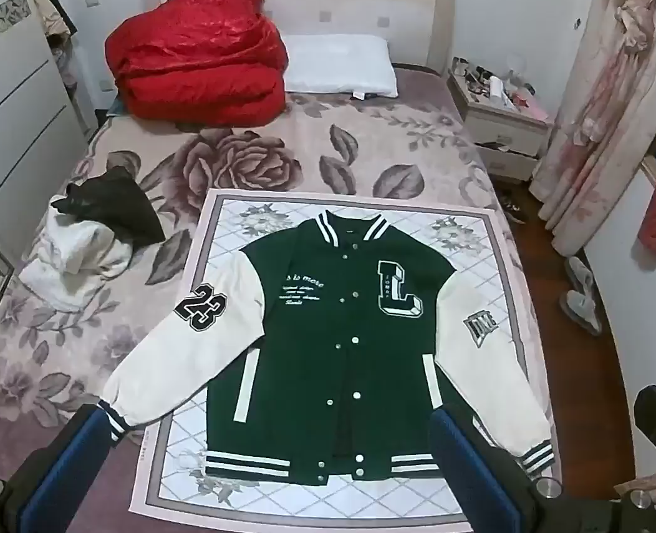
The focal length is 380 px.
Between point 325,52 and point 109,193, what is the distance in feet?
3.786

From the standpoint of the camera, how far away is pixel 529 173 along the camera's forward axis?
6.424 feet

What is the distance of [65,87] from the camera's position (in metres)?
1.639

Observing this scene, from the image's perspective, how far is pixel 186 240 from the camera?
3.473ft

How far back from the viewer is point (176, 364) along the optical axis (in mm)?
834

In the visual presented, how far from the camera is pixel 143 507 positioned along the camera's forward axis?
62.3cm

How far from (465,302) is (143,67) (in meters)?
1.324

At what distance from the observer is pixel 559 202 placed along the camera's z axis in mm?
1760

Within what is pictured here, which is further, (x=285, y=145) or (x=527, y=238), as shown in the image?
(x=527, y=238)

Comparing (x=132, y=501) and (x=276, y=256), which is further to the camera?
(x=276, y=256)

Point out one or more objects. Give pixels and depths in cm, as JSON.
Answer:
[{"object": "red duvet", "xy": [198, 58], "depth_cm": 118.1}, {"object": "white pillow", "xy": [342, 65], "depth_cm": 150.6}, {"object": "green varsity jacket", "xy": [329, 346], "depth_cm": 89.7}, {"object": "nightstand", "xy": [504, 121], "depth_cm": 167.4}, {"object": "quilted mat", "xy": [204, 221], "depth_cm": 109.9}]

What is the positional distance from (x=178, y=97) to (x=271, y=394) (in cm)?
105.6

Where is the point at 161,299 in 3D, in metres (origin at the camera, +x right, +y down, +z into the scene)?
(-0.436, 0.084, 0.943)

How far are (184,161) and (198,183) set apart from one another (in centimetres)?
13.4

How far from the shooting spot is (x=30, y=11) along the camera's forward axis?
1.116 m

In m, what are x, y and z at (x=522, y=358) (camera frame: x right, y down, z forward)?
(0.533, 0.233, 0.919)

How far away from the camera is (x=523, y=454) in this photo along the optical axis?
0.751 metres

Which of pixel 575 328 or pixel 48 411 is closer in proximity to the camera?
pixel 48 411
